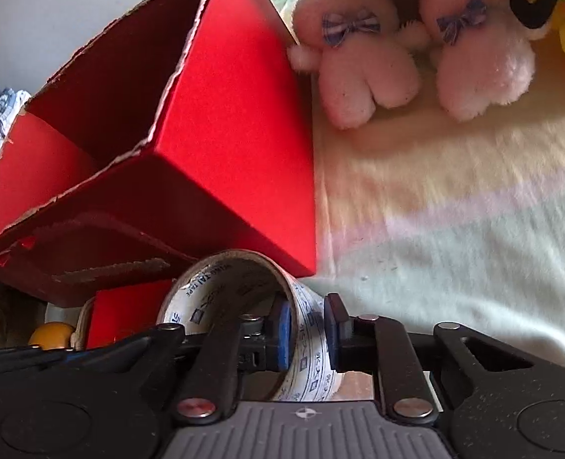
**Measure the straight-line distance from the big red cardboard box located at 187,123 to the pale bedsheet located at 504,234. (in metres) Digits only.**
0.158

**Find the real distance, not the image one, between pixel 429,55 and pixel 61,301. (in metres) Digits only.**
0.364

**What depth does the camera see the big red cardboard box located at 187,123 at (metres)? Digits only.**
0.131

